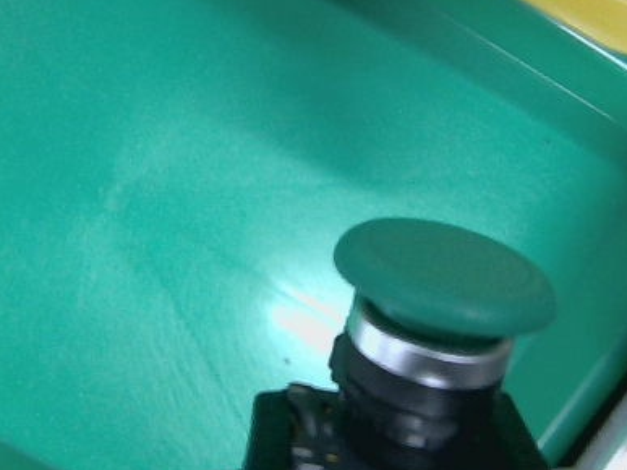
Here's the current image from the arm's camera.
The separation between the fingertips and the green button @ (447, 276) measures 44 millimeters.
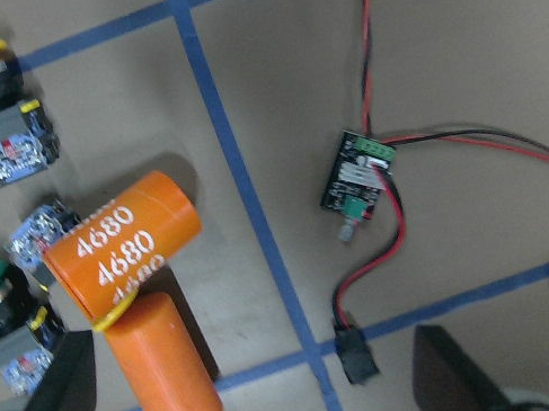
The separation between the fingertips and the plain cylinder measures 169 millimeters.
